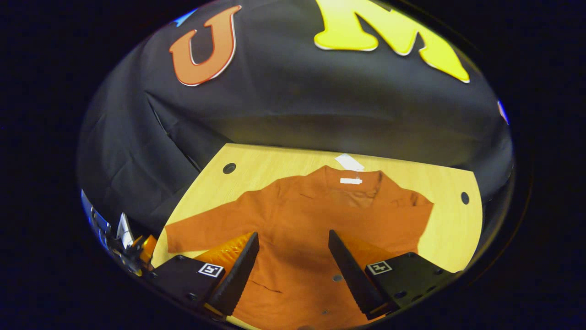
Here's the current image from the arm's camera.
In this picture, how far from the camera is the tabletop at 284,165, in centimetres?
approx. 48.3 cm
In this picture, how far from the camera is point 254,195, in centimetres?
approx. 39.2 cm
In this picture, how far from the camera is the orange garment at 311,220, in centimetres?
approx. 31.4 cm
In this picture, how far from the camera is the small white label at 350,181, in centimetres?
approx. 37.9 cm
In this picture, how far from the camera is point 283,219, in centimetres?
approx. 32.8 cm
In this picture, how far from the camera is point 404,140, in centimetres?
approx. 31.4 cm
